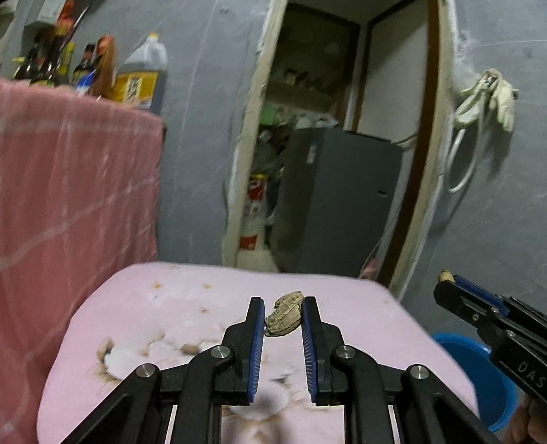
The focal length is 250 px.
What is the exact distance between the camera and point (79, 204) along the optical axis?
0.231 metres

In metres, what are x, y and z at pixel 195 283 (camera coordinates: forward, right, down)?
(0.317, -0.107, 0.083)

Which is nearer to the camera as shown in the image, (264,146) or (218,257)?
(218,257)

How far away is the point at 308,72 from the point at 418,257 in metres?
1.699

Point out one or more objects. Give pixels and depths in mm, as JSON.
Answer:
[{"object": "brown wrinkled scrap", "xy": [285, 319], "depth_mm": 114}]

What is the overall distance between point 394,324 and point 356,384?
0.968 feet

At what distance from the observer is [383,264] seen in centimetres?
104.3

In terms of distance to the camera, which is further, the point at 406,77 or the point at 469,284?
the point at 406,77

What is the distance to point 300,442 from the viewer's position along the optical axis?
0.404 feet

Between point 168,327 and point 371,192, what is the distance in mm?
1180

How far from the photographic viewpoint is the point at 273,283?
370 millimetres

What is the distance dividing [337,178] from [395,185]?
0.377 metres

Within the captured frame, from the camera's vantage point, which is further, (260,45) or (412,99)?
(412,99)

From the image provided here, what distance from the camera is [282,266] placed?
1.424 metres

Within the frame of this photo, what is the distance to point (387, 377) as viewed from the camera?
6.3 centimetres

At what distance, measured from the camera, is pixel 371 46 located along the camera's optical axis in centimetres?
152.0

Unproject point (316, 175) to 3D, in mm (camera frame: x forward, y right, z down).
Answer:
(1096, 195, -214)

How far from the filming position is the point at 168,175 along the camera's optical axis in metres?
0.641
